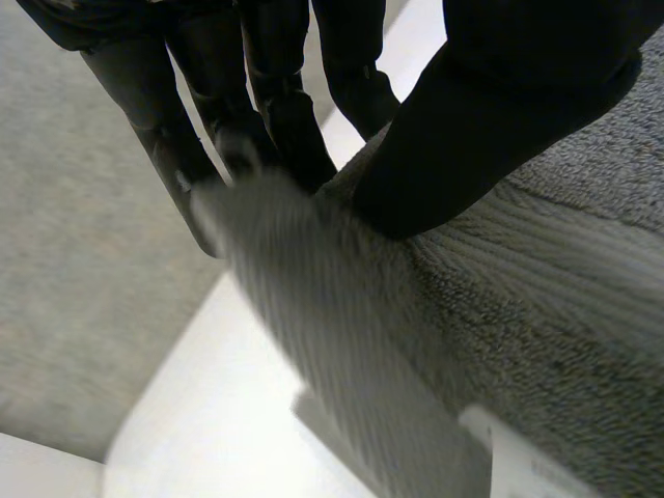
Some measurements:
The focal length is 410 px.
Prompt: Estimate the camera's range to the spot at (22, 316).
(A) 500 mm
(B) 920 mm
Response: A

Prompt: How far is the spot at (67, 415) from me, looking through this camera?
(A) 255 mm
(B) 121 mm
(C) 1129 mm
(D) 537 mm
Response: D

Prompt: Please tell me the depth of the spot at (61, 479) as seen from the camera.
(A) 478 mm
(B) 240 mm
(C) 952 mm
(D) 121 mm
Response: A

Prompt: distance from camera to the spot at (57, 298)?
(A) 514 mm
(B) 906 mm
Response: A

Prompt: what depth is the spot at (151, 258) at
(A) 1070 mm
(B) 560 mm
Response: B

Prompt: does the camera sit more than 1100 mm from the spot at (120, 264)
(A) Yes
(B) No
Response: B

